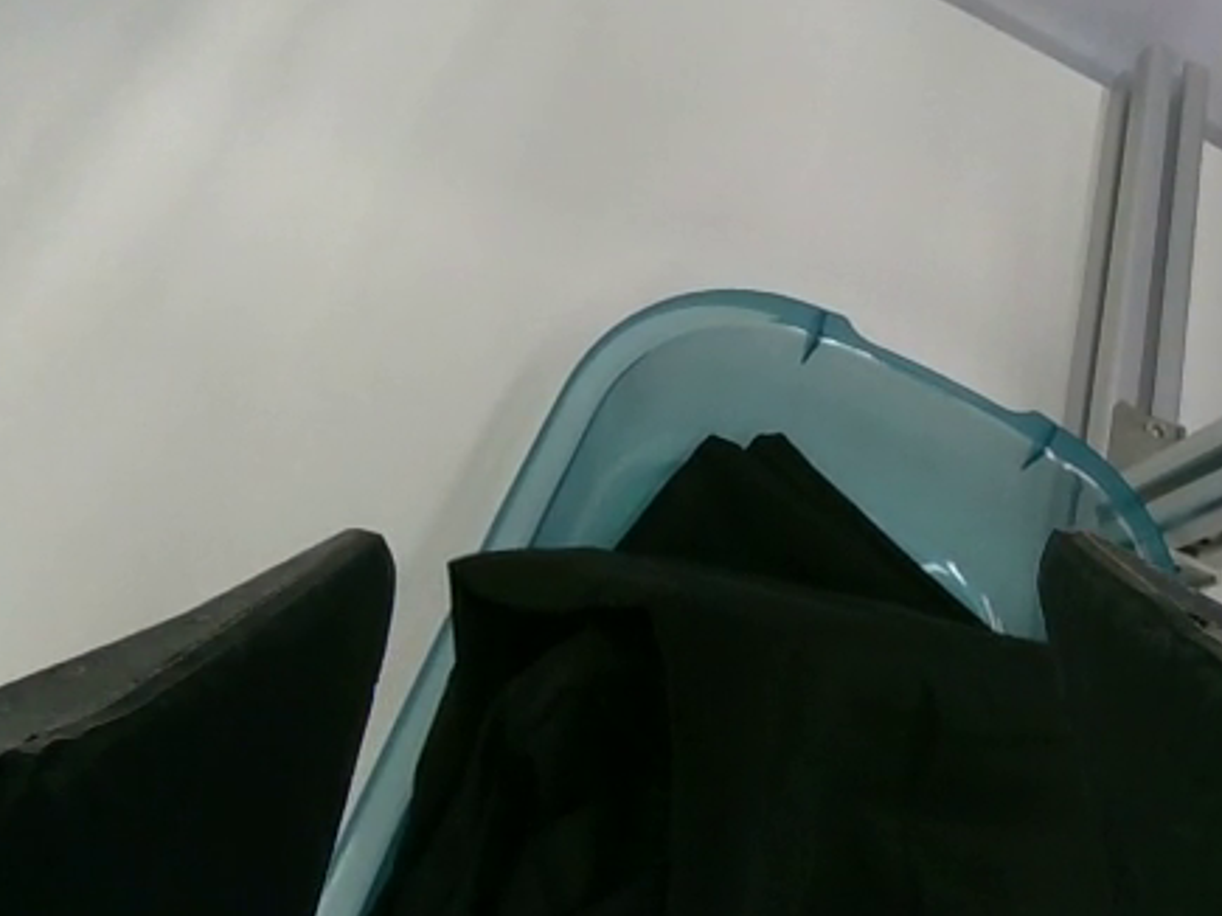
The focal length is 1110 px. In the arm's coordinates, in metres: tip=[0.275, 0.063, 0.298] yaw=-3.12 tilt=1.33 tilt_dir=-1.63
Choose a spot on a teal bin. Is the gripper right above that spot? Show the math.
Teal bin: pixel (970, 479)
Where the gripper would land: (528, 732)
Error right in the picture ≈ 0.183 m
Error up in the picture ≈ 0.121 m
Picture right, in the arm's axes = (cos(yaw), sin(yaw)) = (cos(-3.12), sin(-3.12)) = (-1.000, -0.022)
Picture up, in the arm's axes = (-sin(yaw), cos(yaw)) = (0.022, -1.000)
Move = error right × picture right + error up × picture up = 0.183 × (-1.000, -0.022) + 0.121 × (0.022, -1.000) = (-0.180, -0.125) m
New position = tip + move = (0.275, 0.063) + (-0.180, -0.125) = (0.095, -0.062) m
Distance to move = √((-0.180)² + (-0.125)²) = 0.219 m
Lined up (within 0.02 m)? 0.219 ≥ 0.02, so no
